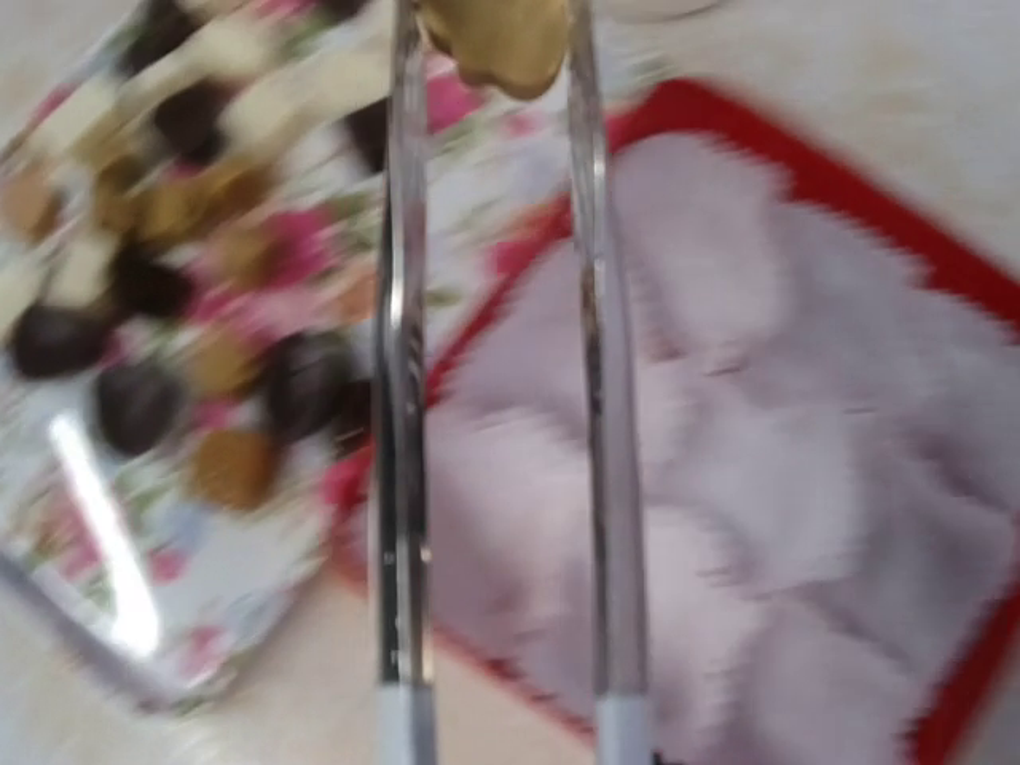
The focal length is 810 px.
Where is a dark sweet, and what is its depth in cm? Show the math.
Position in the image: (139, 399)
Edge pixels: (103, 435), (166, 372)
Size in the image = sqrt((166 - 103)^2 + (435 - 372)^2) = 89 px
Physical size ≈ 3.0 cm
Depth = focal length * physical size / size in the image = 810 * 3.0 / 89 = 27.3 cm
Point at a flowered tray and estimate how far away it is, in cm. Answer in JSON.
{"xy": [164, 582], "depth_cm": 26.1}
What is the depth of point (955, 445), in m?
0.25
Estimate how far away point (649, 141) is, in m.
0.28
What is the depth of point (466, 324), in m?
0.23
